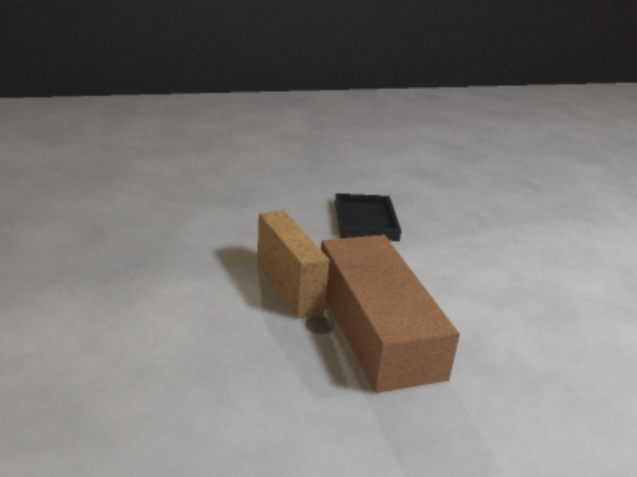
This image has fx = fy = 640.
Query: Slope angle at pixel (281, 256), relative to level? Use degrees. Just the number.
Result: 90
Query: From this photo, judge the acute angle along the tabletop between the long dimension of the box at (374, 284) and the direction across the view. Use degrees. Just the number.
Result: 73
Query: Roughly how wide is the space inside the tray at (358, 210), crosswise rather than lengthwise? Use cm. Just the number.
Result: 5
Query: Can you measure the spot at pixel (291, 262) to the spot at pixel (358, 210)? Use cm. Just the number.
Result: 19
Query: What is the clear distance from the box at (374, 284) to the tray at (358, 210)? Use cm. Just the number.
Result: 7
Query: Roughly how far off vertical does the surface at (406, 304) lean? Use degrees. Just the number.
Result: 90
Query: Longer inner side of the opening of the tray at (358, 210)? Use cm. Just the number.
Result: 7
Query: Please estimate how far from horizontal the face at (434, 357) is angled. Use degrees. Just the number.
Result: 90
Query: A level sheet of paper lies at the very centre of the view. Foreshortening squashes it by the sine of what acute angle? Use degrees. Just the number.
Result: 29
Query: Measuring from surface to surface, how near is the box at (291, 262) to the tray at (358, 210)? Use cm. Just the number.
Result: 7
